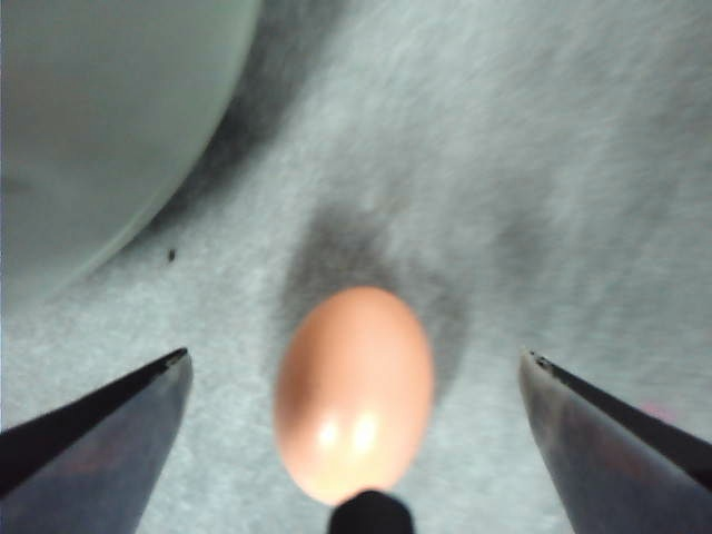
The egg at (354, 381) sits 10 mm from the gripper's fingertips.
